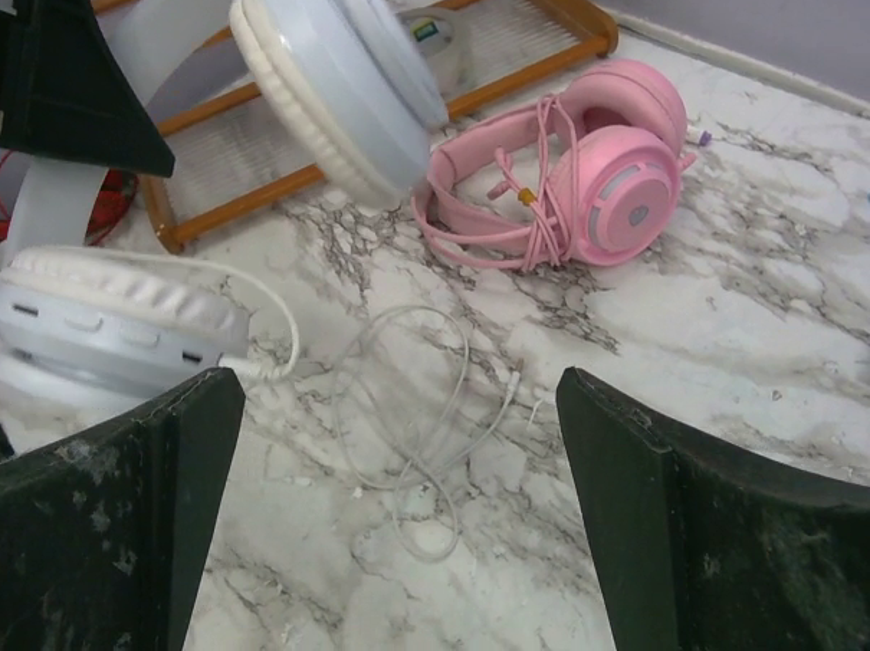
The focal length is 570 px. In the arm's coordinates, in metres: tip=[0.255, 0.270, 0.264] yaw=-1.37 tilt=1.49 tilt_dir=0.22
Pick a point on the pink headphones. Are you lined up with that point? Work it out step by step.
Pink headphones: at (606, 199)
Where the gripper would land, going straight down: (470, 569)
Offset right in the picture: about 0.114 m
Offset up in the picture: about 0.215 m
Picture right, in the arm's axes = (cos(yaw), sin(yaw)) = (cos(-1.37), sin(-1.37)) = (0.199, -0.980)
Picture up, in the arm's axes = (-sin(yaw), cos(yaw)) = (0.980, 0.199)
Move = offset right * picture right + offset up * picture up = 0.114 * (0.199, -0.980) + 0.215 * (0.980, 0.199) = (0.233, -0.069) m
Target = tip + move = (0.255, 0.270) + (0.233, -0.069) = (0.488, 0.201) m
Length of the move = sqrt(0.233^2 + (-0.069)^2) = 0.243 m
Lined up (within 0.02 m)? 0.243 >= 0.02, so no
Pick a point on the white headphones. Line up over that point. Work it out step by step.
White headphones: at (341, 72)
Where the gripper would land, going straight down: (470, 569)
Offset right in the picture: about -0.011 m
Offset up in the picture: about 0.095 m
Picture right, in the arm's axes = (cos(yaw), sin(yaw)) = (cos(-1.37), sin(-1.37)) = (0.199, -0.980)
Picture up, in the arm's axes = (-sin(yaw), cos(yaw)) = (0.980, 0.199)
Move = offset right * picture right + offset up * picture up = -0.011 * (0.199, -0.980) + 0.095 * (0.980, 0.199) = (0.091, 0.030) m
Target = tip + move = (0.255, 0.270) + (0.091, 0.030) = (0.346, 0.300) m
Length of the move = sqrt(0.091^2 + 0.030^2) = 0.096 m
Lined up already (within 0.02 m)? 0.096 >= 0.02, so no
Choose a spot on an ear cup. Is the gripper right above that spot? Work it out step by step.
Ear cup: at (626, 89)
Where the gripper would land, going straight down: (470, 569)
Offset right in the picture: about 0.142 m
Offset up in the picture: about 0.299 m
Picture right, in the arm's axes = (cos(yaw), sin(yaw)) = (cos(-1.37), sin(-1.37)) = (0.199, -0.980)
Picture up, in the arm's axes = (-sin(yaw), cos(yaw)) = (0.980, 0.199)
Move = offset right * picture right + offset up * picture up = 0.142 * (0.199, -0.980) + 0.299 * (0.980, 0.199) = (0.321, -0.080) m
Target = tip + move = (0.255, 0.270) + (0.321, -0.080) = (0.576, 0.190) m
Length of the move = sqrt(0.321^2 + (-0.080)^2) = 0.331 m
Lined up (within 0.02 m)? 0.331 >= 0.02, so no
